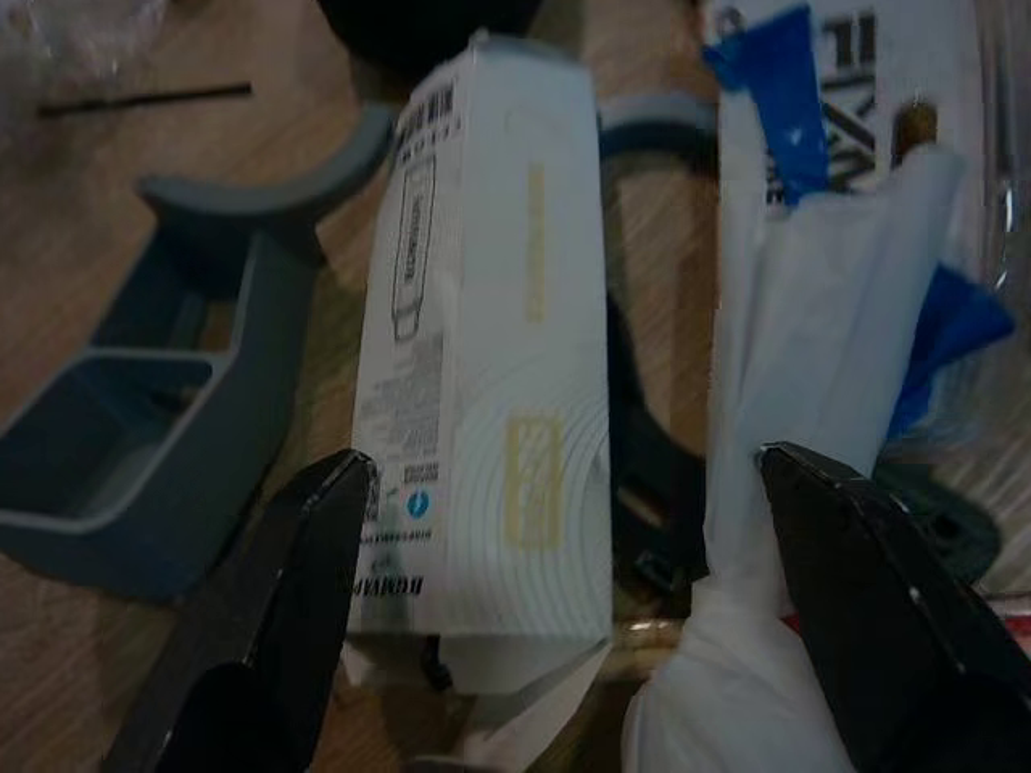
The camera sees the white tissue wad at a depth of 11.1 centimetres.
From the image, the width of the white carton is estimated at 5.2 centimetres.
